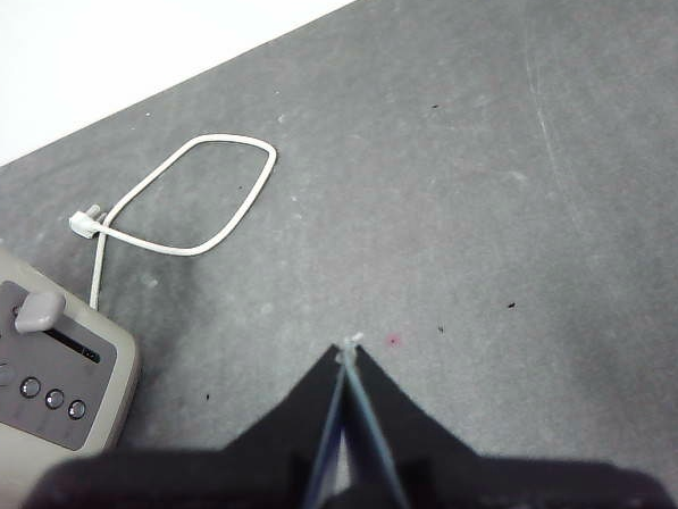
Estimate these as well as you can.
> Distance, the point at [567, 248] to the point at [436, 94], in mm? Roughly is fine.
233
> Can you tell how far the point at [386, 241] is from the camera, in mm? Roughly is fine.
436
> What's the distance from my viewpoint to the point at [569, 170], in mm? Roughly is fine.
405
> Could you tell me how far apart the point at [557, 103] and the point at [189, 36] really are, in mm? Roughly is fine.
509
> From this vantage point, how far off is the point at [567, 248], in mm? Roughly is fine.
367
> Work out how far the point at [231, 360] is from the camera's viewpoint. Report lengths in mm. Roughly is fine.
427
> Quick sanity check: the point at [557, 103] more than 700 mm out from the camera? (yes/no)
no
> For the point at [436, 94] and the point at [189, 36], which is farther from the camera?
point at [189, 36]
